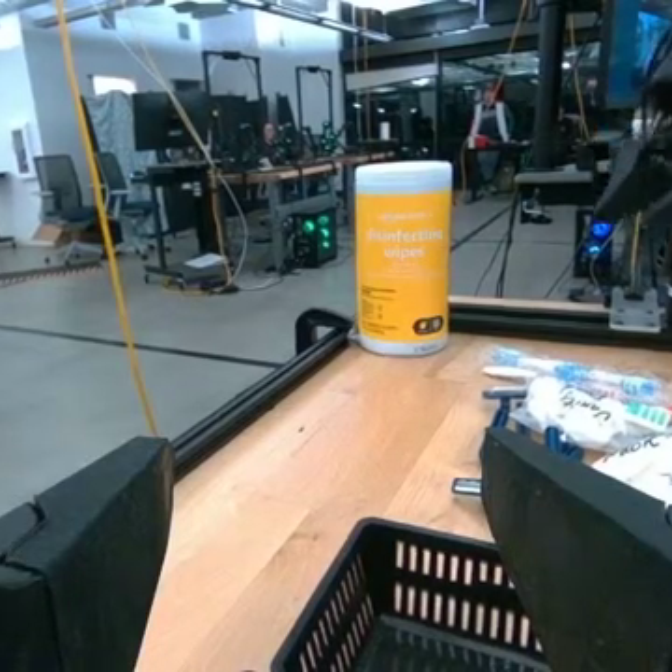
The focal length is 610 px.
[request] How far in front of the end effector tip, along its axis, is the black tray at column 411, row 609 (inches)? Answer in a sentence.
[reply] Ignoring sideways offset, the black tray at column 411, row 609 is ahead of the fingertips along the tool axis by 5.9 in.
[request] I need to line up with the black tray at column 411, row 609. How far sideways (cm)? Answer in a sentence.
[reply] The left/right displacement of the black tray at column 411, row 609 relative to the tool tip is 6.2 cm to the right.
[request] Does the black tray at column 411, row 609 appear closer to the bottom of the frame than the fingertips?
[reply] Yes.
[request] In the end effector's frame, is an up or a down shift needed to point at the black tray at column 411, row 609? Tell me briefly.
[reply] Move the gripper down.
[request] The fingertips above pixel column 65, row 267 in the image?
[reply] No.
